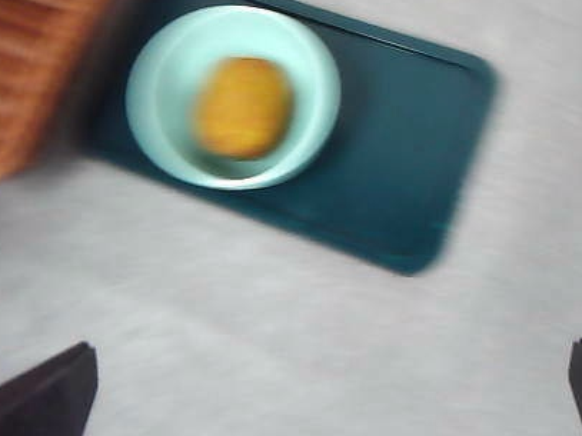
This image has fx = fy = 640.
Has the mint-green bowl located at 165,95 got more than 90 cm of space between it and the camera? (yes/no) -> no
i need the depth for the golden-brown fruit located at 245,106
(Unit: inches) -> 15.7
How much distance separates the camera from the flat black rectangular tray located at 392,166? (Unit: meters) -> 0.429
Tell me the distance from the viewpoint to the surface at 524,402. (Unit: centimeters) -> 38.4
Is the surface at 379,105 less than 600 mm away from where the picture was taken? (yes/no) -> yes
